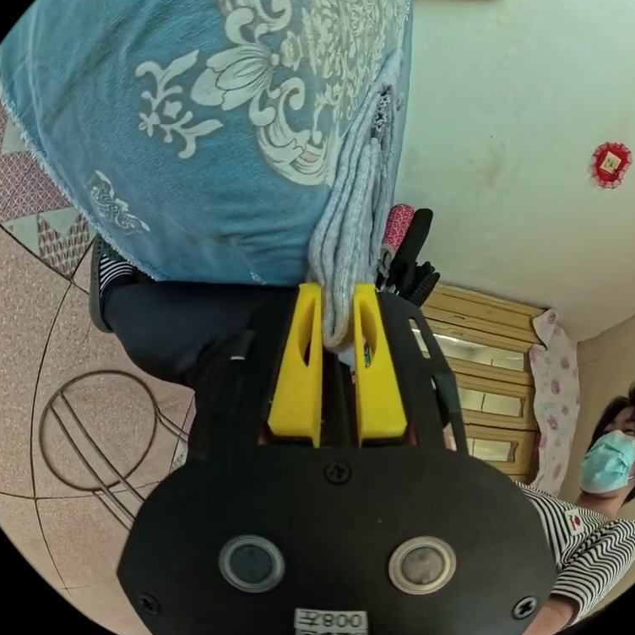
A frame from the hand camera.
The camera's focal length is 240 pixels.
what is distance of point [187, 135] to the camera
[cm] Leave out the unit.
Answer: 9.3
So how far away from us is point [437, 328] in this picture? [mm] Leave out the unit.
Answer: 1901
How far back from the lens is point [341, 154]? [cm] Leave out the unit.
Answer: 20.8
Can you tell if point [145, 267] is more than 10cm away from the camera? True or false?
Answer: True.
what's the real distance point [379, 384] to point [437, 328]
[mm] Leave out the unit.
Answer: 2095
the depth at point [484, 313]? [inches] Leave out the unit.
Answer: 73.0
